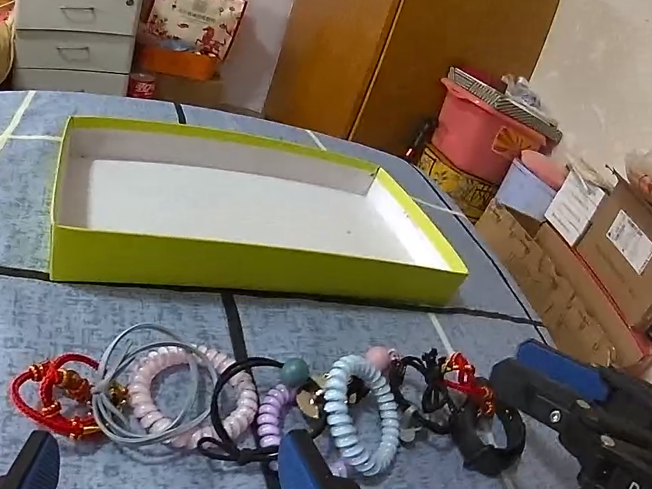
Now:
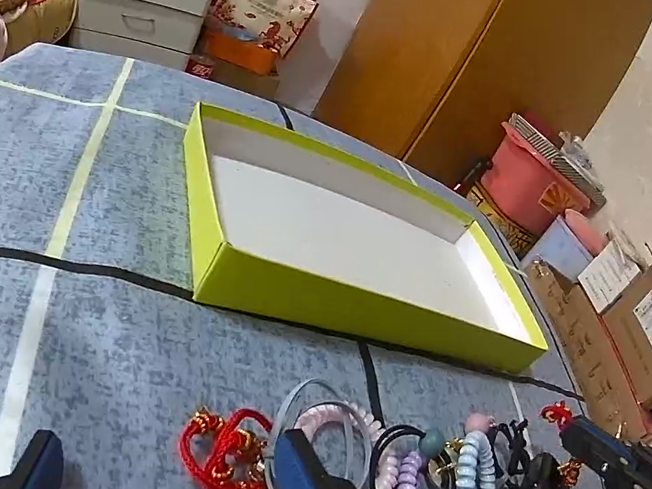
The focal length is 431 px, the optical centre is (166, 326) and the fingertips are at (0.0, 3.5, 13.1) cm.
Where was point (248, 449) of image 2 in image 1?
[75, 389]
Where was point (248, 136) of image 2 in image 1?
[125, 137]
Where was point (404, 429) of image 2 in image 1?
[256, 361]
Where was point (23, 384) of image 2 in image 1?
out of view
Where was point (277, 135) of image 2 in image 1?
[158, 130]
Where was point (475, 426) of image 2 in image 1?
[372, 359]
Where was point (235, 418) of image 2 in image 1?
[58, 362]
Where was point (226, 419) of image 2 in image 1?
[51, 364]
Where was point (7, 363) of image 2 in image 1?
out of view
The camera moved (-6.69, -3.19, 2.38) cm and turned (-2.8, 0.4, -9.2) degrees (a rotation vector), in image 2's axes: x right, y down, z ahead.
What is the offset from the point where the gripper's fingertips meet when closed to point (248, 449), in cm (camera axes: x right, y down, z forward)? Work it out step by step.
In image 1: (75, 389)
Lens distortion: small
Without the rotation = (75, 389) rotated by (2.8, -0.4, 9.2) degrees = (65, 352)
Parallax in x = 65 - 248 = -183 px
Pixels from centre = 65 - 166 = -101 px
Depth = (focal length × move right - pixels from centre × move ahead) / parallax = (431 × (-6.69) - (-101) × 2.38) / (-183) = (-2883.39 - (-240.38)) / (-183) = -2643.01 / (-183) = 14.4 cm
Right of the camera ≈ 2.9 cm
Down from the camera ≈ 4.3 cm
From the fingertips = (right, down, depth) - fingertips = (2.9, 4.3, 14.4) - (0.0, 3.5, 13.1) = (2.9, 0.8, 1.3) cm
Between the fingers? maybe
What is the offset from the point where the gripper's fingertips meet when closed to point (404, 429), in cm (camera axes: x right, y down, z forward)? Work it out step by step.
In image 1: (256, 361)
Lens distortion: too large to triangulate
Depth by eye ≈ 15.9 cm
Right of the camera ≈ 10.1 cm
Down from the camera ≈ 4.4 cm
From the fingertips = (right, down, depth) - fingertips = (10.1, 4.4, 15.9) - (0.0, 3.5, 13.1) = (10.1, 0.9, 2.8) cm
Between the fingers? no
